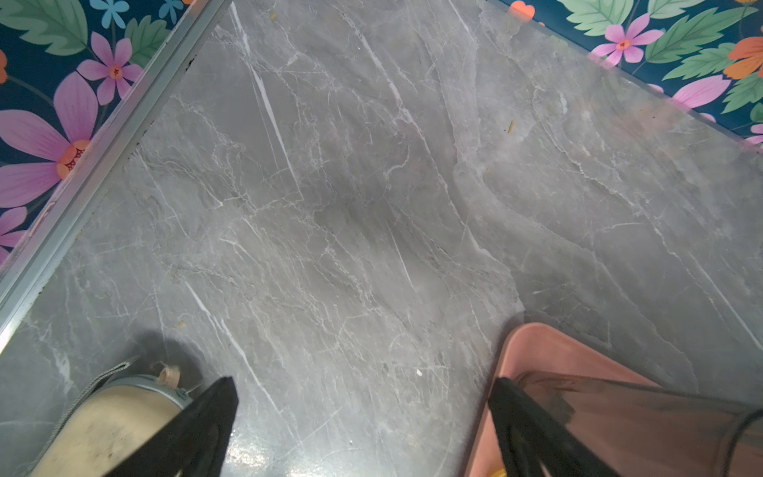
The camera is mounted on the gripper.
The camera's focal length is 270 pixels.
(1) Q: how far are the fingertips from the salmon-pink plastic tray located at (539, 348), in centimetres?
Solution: 22.5
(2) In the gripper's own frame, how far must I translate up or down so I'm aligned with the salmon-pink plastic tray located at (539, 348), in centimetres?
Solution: 10.9 down
